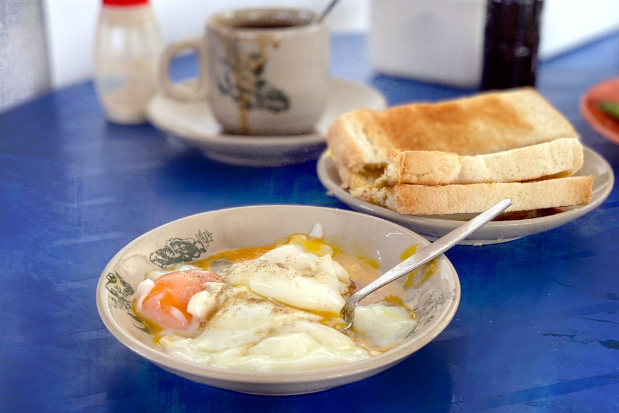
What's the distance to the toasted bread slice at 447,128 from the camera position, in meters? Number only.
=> 0.564
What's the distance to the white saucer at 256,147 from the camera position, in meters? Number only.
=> 0.579
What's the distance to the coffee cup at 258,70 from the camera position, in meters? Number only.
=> 0.591
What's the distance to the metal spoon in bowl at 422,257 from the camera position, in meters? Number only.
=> 0.429
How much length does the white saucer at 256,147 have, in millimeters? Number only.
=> 140
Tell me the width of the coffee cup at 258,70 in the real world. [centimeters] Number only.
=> 7.5
